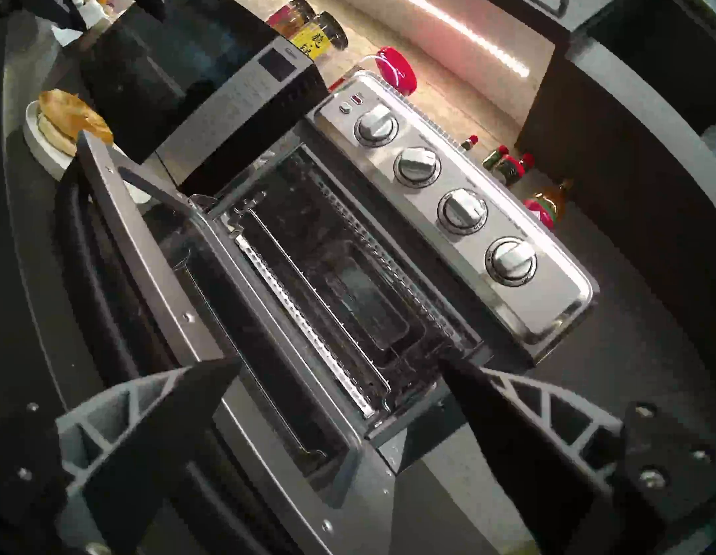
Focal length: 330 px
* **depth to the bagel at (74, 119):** 0.312 metres
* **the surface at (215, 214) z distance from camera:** 0.400 metres
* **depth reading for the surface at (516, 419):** 0.073 metres
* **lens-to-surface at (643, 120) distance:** 0.388 metres
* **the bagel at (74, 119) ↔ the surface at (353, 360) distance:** 0.438 metres
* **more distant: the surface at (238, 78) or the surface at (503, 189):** the surface at (238, 78)
